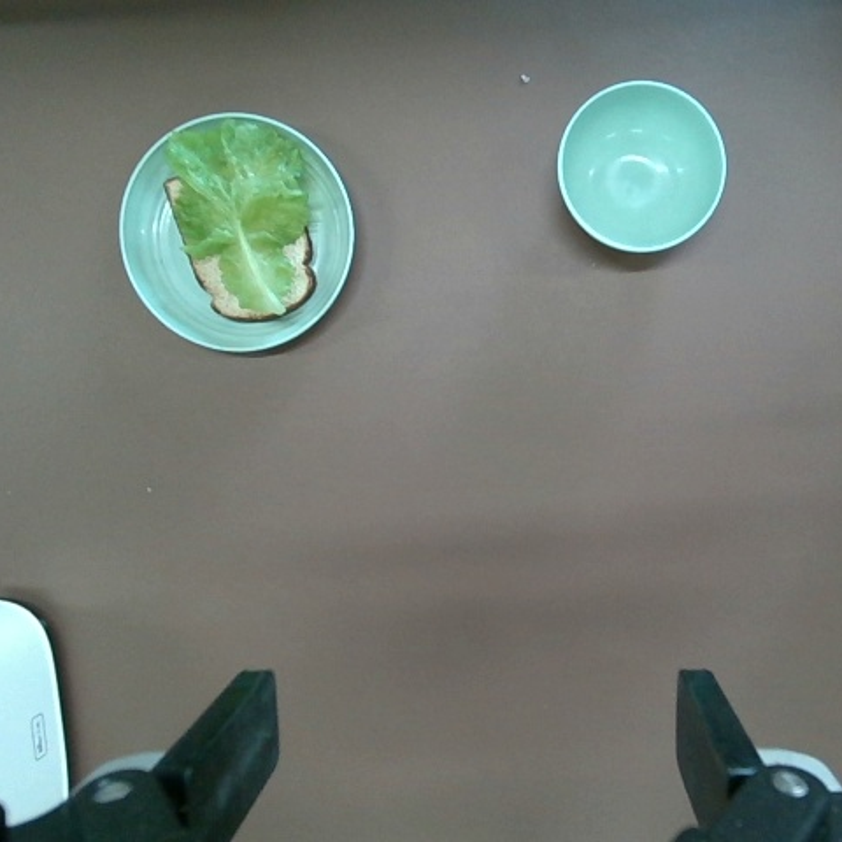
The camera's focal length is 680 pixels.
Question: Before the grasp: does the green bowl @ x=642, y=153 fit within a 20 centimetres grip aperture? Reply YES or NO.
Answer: YES

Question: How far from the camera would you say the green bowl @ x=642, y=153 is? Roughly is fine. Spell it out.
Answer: fifty-eight centimetres

